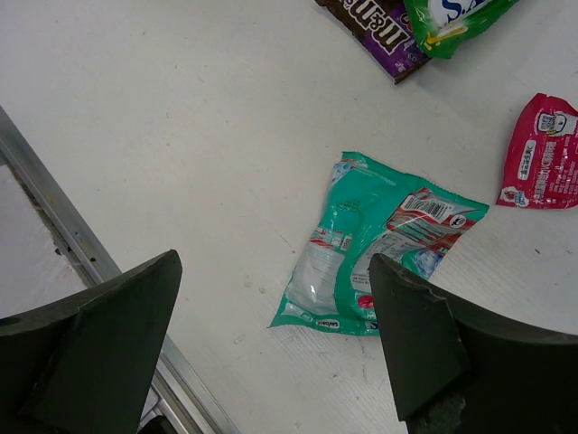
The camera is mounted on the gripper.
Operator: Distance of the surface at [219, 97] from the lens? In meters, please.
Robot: 0.376 m
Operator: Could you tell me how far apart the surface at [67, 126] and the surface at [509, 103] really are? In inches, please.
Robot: 18.9 in
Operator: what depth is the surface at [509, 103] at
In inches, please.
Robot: 11.7 in
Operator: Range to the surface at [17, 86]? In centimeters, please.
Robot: 46.4 cm
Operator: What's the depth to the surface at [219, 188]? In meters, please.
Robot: 0.364 m
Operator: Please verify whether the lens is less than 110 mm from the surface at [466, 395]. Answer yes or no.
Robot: yes
